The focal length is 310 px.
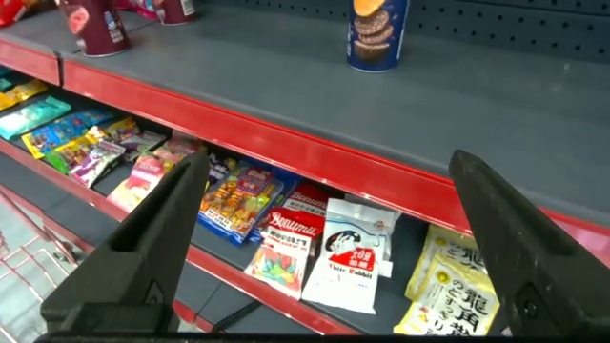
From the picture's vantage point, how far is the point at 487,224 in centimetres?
10.0

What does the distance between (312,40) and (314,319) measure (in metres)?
0.50

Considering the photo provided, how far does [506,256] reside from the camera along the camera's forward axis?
9.0 centimetres

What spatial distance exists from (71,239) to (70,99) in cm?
54.9

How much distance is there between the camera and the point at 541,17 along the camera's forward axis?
16.03 inches

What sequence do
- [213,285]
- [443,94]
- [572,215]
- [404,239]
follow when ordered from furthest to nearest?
[213,285], [404,239], [443,94], [572,215]

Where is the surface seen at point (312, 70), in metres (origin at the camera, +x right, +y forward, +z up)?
(0.008, 0.402, 0.133)

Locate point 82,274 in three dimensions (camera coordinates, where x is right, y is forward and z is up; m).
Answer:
(-0.051, 0.072, -0.023)

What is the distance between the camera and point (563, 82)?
37.2 centimetres

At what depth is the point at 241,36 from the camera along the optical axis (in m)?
0.50

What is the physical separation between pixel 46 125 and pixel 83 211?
41.3 centimetres

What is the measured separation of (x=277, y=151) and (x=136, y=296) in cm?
24.6

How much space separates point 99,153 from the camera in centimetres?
88.3

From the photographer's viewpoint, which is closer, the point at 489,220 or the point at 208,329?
the point at 489,220

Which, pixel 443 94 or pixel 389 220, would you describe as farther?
pixel 389 220

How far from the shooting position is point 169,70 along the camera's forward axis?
397mm

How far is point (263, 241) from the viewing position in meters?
0.69

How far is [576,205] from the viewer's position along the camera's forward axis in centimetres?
22.6

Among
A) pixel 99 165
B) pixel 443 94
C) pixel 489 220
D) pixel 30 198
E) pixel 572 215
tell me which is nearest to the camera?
pixel 489 220

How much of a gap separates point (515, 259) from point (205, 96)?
32.9cm

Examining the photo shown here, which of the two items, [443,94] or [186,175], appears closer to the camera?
[186,175]

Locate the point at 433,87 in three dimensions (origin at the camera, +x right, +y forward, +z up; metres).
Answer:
(0.146, 0.362, 0.100)

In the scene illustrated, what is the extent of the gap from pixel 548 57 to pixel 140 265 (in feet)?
1.76
